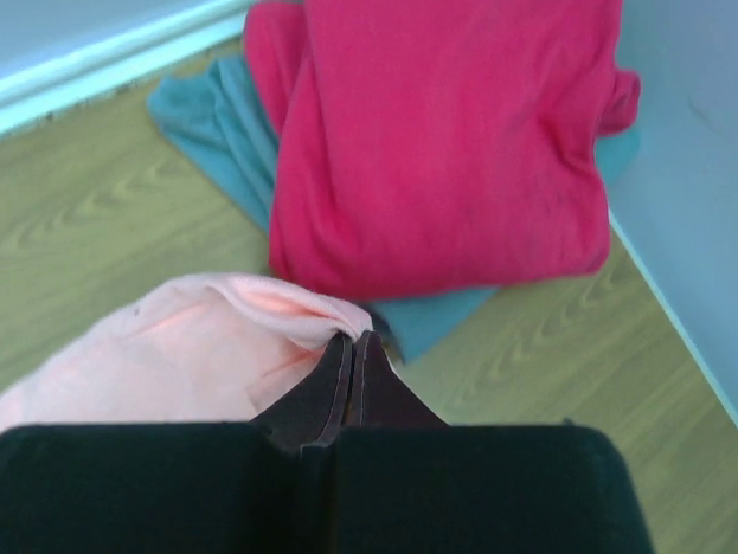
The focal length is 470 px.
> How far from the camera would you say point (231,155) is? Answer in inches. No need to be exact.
12 inches.
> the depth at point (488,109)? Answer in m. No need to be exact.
0.25 meters.
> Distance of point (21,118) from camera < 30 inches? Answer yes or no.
Yes.
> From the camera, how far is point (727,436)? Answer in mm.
367 millimeters.
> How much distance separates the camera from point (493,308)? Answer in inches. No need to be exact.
13 inches.
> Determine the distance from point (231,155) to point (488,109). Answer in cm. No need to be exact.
16 centimeters.
